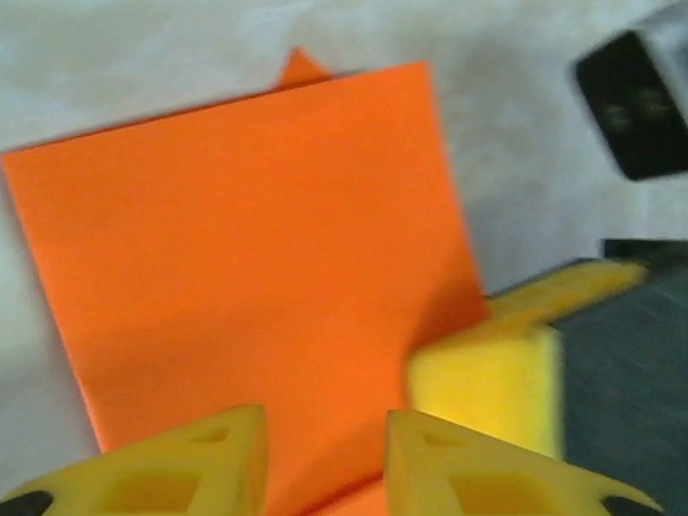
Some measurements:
**For alignment with the orange paper sheet at (262, 250), what lateral step should the arm take?**
Left 1.4cm.

**how far in front of the tool tip is the orange paper sheet at (262, 250), along the approach
A) 1.0cm B) 0.5cm C) 4.2cm D) 2.1cm**
C

